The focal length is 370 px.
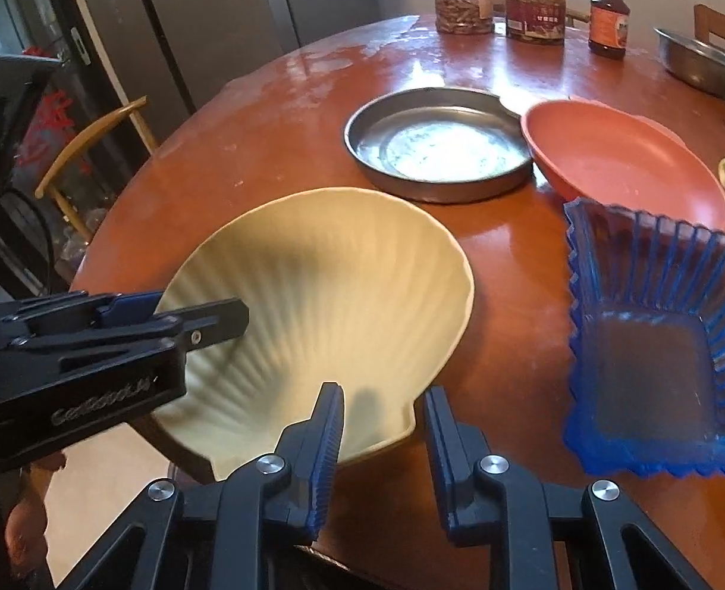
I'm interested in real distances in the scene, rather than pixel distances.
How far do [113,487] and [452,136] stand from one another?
1.340 meters

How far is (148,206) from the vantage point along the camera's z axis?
300 millimetres

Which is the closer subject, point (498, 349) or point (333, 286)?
point (498, 349)

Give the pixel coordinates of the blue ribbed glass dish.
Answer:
[673, 332]

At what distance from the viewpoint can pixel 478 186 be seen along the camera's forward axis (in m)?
0.198

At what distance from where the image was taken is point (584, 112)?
8.00 inches

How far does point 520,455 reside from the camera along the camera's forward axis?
0.411 ft

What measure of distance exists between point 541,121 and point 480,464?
0.208 metres

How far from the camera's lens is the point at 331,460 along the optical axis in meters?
0.092

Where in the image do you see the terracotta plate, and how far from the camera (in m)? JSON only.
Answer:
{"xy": [624, 166], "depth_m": 0.208}

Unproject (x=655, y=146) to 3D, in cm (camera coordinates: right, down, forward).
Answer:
(21.2, -11.1, 18.8)

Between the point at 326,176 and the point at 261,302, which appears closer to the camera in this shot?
the point at 261,302

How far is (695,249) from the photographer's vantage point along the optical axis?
12.1cm

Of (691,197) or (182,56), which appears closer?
(691,197)

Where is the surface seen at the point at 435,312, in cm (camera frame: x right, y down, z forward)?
(3.1, 0.8, 15.3)

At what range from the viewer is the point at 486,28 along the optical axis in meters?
0.453

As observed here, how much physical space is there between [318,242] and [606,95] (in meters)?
0.354

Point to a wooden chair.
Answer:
(81, 143)

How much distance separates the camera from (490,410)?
14.0 centimetres

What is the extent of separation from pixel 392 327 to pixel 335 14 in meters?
1.179

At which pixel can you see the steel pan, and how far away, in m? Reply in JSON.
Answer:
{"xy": [435, 147], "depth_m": 0.256}
